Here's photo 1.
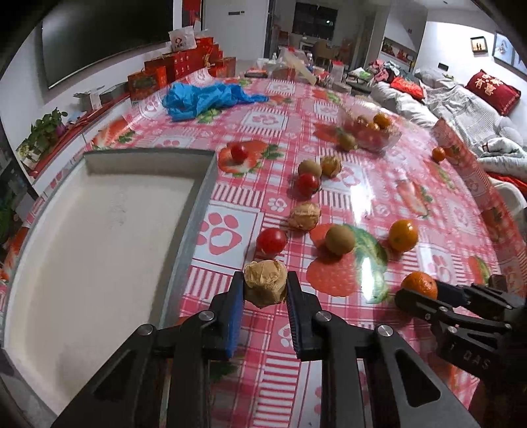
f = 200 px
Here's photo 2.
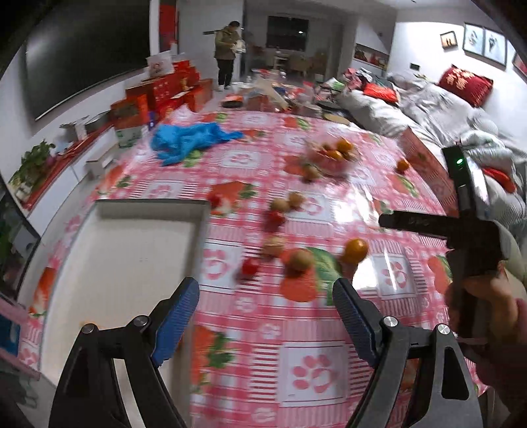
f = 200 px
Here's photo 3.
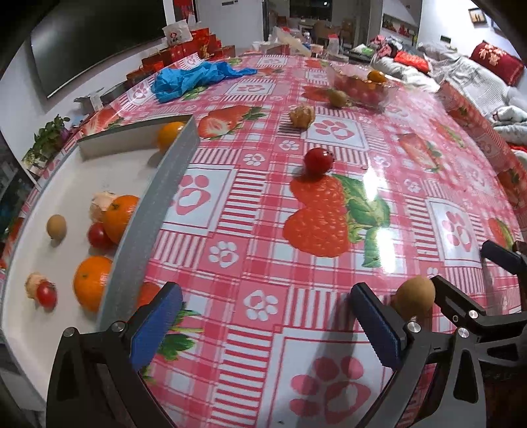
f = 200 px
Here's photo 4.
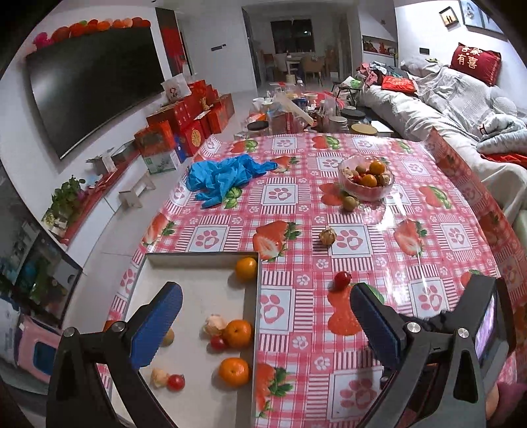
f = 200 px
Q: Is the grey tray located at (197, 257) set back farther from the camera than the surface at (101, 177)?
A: Nope
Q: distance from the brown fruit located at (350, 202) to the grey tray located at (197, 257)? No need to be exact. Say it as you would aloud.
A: Two hundred eighty-eight millimetres
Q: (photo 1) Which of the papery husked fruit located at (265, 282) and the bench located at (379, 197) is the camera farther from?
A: The bench
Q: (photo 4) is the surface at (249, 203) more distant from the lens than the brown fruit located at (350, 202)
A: Yep
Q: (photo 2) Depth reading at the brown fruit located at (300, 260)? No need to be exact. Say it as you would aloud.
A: Two hundred thirty-four millimetres
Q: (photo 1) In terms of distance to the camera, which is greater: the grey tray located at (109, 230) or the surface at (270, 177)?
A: The surface at (270, 177)
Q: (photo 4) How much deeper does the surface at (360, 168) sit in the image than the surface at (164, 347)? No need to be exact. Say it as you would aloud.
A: One hundred seventy-seven millimetres
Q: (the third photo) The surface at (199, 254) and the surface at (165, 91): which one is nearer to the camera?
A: The surface at (199, 254)
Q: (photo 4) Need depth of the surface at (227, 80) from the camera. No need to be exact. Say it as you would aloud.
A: Three thousand five hundred twenty-four millimetres
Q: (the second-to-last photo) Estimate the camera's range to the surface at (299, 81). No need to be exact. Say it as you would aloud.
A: Three hundred thirteen millimetres
